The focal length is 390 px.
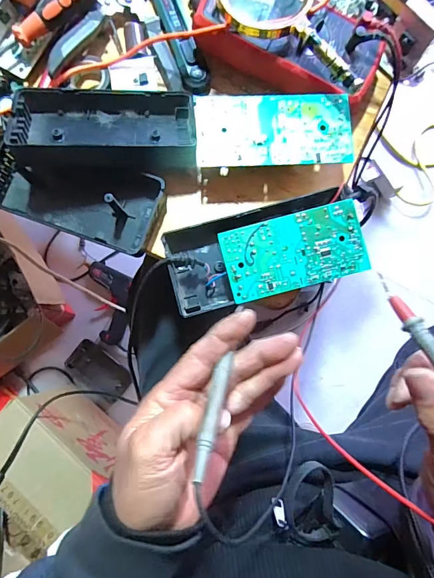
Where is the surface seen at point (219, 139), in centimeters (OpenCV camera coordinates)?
(0.3, -14.3, 36.9)

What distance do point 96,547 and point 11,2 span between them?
19.75 inches

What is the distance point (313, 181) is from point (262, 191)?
0.181 ft

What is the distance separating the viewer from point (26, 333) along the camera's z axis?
74.6cm

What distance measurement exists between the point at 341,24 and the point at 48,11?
0.292 m

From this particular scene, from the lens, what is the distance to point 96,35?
1.386 feet

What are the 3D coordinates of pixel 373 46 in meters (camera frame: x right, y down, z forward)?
(0.155, -0.241, 0.384)

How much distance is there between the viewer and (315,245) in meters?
0.352

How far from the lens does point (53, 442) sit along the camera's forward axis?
62.8 centimetres

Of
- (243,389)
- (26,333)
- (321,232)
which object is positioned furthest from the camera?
(26,333)

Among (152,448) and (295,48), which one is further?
(295,48)

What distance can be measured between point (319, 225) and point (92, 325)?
708 millimetres

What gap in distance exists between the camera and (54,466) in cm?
61.7

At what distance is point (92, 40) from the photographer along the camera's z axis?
1.381ft

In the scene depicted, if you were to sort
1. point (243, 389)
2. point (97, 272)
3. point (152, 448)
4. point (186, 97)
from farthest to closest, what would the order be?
1. point (97, 272)
2. point (186, 97)
3. point (243, 389)
4. point (152, 448)

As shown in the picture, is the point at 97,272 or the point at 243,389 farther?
the point at 97,272

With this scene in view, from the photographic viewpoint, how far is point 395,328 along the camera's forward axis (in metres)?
0.898

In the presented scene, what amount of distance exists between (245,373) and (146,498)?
0.335 ft

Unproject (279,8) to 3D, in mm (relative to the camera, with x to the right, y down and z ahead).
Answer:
(60, -271, 374)

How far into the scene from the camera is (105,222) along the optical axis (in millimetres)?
399

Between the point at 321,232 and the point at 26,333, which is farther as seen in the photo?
the point at 26,333

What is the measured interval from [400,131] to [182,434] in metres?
0.991

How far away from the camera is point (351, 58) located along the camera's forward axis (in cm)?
38.4
